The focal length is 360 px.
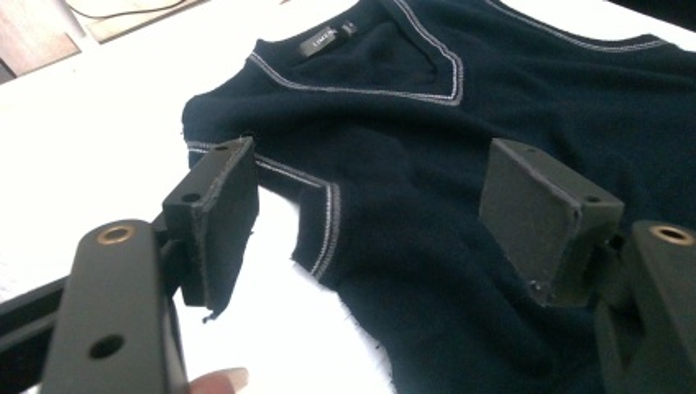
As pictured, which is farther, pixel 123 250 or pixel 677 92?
pixel 677 92

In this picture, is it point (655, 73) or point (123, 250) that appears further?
point (655, 73)

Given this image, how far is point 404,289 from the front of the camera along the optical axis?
20.8cm

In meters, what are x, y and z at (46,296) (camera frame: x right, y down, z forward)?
(-0.058, 0.019, 0.068)

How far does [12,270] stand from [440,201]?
0.274 metres

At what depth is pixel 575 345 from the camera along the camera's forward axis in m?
0.192

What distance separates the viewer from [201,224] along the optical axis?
0.078 m

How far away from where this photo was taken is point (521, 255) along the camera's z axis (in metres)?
0.097

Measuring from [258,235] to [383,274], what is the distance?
8.7 cm

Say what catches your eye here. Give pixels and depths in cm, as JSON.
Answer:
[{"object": "V-neck", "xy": [427, 74], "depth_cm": 32.9}]

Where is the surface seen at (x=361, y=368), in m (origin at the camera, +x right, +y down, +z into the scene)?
(0.008, 0.094, 0.194)

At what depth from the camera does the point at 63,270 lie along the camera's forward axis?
0.720 ft

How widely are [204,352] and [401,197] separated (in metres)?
0.147

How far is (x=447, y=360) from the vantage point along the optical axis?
192 millimetres

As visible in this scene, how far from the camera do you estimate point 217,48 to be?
0.357 meters

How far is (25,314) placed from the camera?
0.220 ft

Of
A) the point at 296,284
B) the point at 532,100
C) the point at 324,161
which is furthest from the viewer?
the point at 532,100

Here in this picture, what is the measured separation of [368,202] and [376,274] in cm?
4.7
